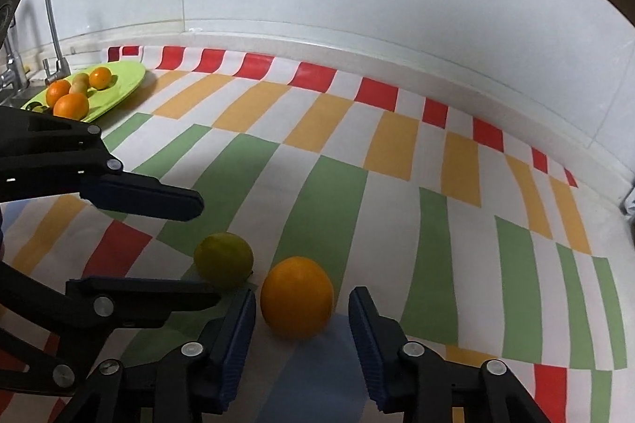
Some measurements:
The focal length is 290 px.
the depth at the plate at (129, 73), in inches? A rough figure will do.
That's 11 inches.

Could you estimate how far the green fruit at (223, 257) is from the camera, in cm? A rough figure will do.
Roughly 13 centimeters.

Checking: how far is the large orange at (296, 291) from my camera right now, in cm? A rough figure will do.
About 11 centimeters.

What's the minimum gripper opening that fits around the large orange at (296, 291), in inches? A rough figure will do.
Roughly 1 inch.

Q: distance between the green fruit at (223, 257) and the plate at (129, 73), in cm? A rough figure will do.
That's roughly 31 centimeters.

